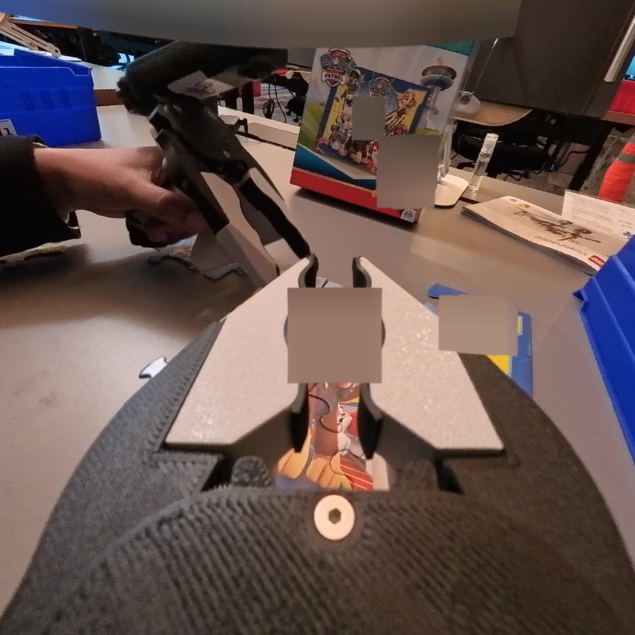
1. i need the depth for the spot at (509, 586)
45 millimeters.
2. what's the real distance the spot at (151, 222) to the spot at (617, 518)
354 millimeters.
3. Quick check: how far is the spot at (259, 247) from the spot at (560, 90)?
371 millimeters.
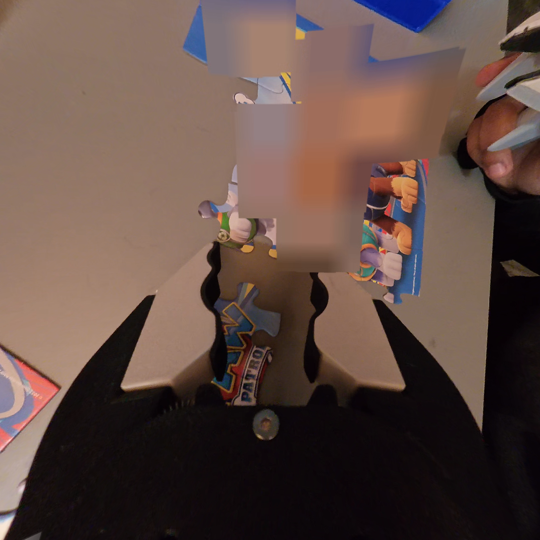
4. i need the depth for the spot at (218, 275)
105 millimeters.
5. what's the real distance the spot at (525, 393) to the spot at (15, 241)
389 millimeters.
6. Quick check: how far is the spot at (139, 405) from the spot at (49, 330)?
105 millimeters.
